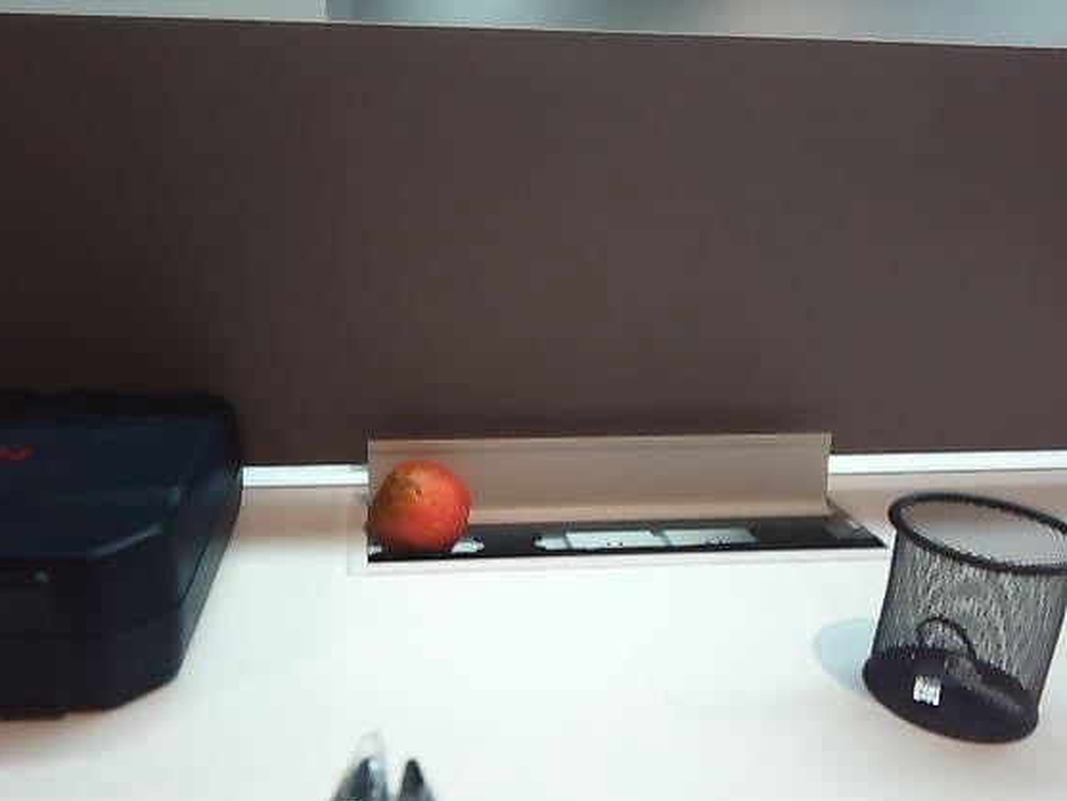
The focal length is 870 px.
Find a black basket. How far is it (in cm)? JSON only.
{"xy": [972, 617], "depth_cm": 41.6}
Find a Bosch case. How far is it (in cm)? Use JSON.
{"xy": [35, 539], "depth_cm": 41.9}
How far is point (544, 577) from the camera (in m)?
0.579
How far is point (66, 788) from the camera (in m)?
0.388
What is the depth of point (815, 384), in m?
0.715
